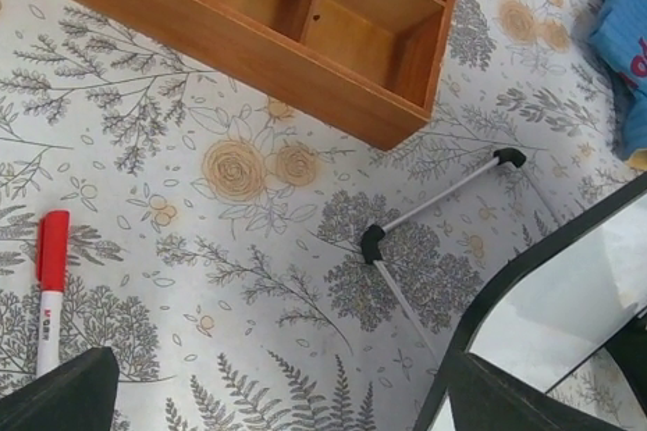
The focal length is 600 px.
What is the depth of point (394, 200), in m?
0.396
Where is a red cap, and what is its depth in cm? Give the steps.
Position in the image: (54, 224)
Endpoints: (50, 290), (54, 212)
Size in the image = √((54 − 50)² + (290 − 212)²) = 78 px
Actual size ≈ 3.9 cm
Distance from the camera = focal length × actual size ÷ size in the image = 600 × 3.9 ÷ 78 = 30.0 cm
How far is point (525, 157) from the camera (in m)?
0.445
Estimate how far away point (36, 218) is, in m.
0.305
